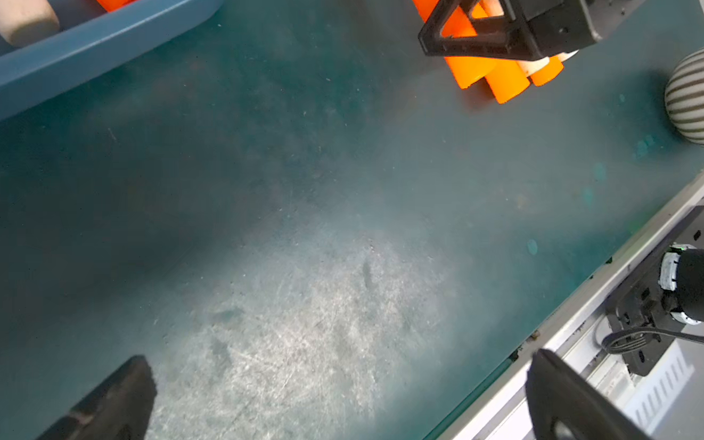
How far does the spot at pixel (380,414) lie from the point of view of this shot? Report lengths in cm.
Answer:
Maybe 24.6 cm.
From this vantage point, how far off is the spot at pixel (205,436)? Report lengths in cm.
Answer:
19.9 cm or so.
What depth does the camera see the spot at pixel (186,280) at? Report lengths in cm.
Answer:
Somewhere near 19.5 cm.
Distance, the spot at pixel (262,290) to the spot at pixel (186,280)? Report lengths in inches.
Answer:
My estimate is 1.7 in.
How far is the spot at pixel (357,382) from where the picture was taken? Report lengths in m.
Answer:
Estimated at 0.239 m.
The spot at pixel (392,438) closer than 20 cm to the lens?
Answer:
No.
